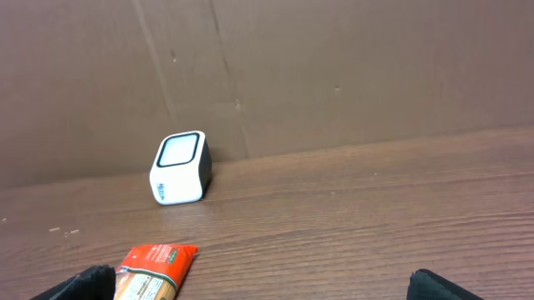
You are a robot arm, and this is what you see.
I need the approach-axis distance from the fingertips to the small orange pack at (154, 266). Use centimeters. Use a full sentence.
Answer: Moving straight along its axis, the tool tip reaches the level of the small orange pack after 20.2 cm.
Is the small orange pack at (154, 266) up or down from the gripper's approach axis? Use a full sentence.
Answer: For pointing at the small orange pack at (154, 266), the required vertical shift in the gripper's own frame is down.
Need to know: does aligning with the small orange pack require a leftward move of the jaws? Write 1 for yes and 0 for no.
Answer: 1
